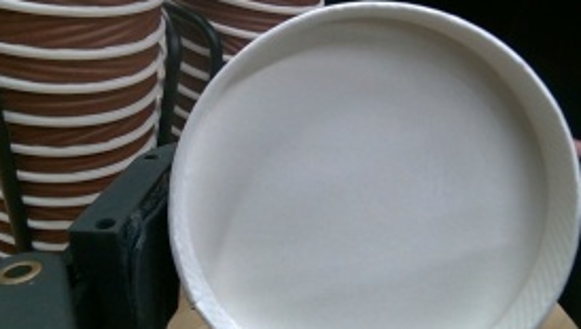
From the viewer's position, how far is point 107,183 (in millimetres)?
208

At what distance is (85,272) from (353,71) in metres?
0.06

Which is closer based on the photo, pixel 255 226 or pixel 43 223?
pixel 255 226

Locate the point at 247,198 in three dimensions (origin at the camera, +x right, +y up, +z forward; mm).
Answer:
(-8, -6, 85)

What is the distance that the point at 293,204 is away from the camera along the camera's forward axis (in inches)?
3.34

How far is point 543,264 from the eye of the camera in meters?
0.08

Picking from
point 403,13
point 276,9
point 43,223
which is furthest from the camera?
point 276,9

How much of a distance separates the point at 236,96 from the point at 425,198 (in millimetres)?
39

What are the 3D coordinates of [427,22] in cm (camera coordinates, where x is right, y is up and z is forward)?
(2.3, 2.4, 7.6)

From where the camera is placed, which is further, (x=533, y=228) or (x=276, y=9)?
(x=276, y=9)

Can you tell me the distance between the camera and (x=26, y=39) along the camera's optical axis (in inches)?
6.38

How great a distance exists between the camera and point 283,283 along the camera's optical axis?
0.09 metres

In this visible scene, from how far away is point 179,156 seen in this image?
0.08 metres

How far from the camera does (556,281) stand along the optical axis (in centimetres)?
7.6

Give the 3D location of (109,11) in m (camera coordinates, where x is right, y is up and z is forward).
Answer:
(-0.066, 0.056, 0.168)

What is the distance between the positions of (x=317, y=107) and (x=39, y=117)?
138 millimetres

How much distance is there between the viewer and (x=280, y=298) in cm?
8.4

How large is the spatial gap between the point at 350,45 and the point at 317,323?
1.96 inches

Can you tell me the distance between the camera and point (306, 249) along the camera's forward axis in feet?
0.28

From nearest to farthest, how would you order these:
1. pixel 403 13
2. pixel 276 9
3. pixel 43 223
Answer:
pixel 403 13 < pixel 43 223 < pixel 276 9

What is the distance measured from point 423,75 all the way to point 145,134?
0.549 feet

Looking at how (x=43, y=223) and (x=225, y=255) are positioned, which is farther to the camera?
(x=43, y=223)

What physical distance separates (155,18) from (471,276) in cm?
16.6
